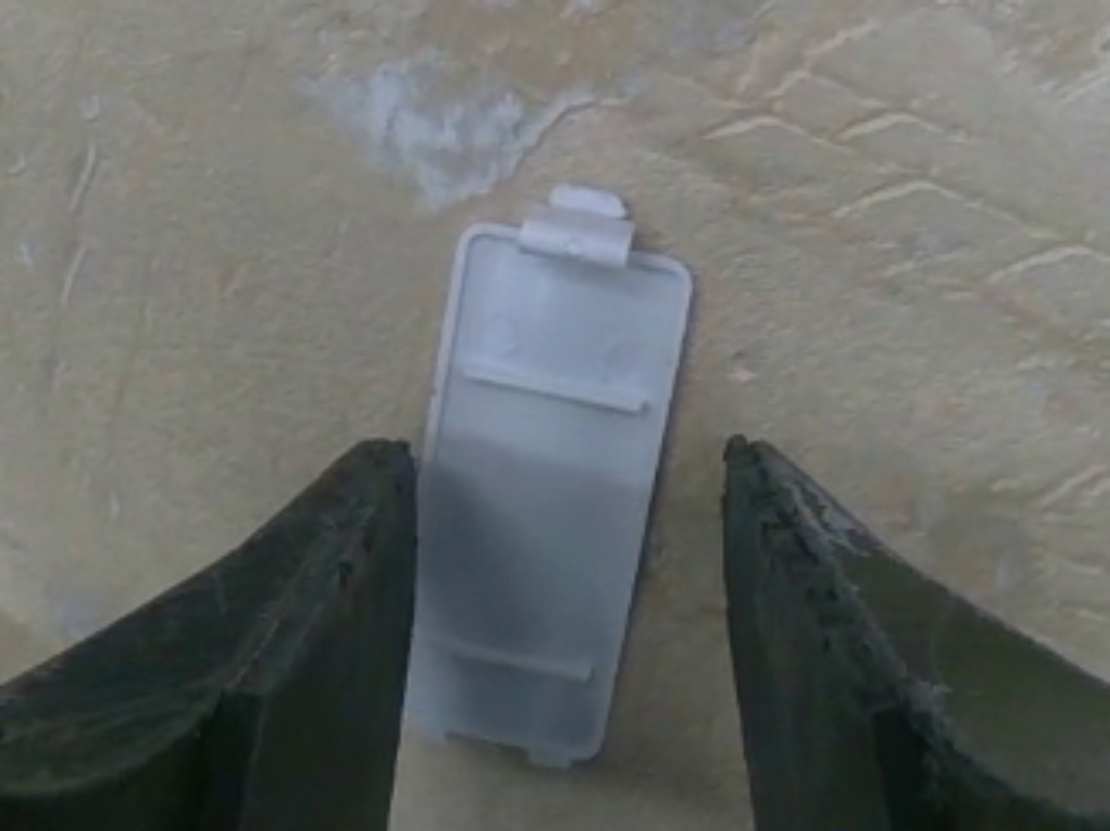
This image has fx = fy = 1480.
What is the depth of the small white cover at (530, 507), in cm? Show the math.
True size ≈ 6.0 cm
Edge pixels: (489, 737), (590, 186)
Apparent size = √((590 − 489)² + (737 − 186)²) = 560 px
Depth = focal length × true size / apparent size = 1480 × 6.0 / 560 = 15.9 cm
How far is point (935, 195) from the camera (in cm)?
14.5
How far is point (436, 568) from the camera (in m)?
0.155
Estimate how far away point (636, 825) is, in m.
0.161
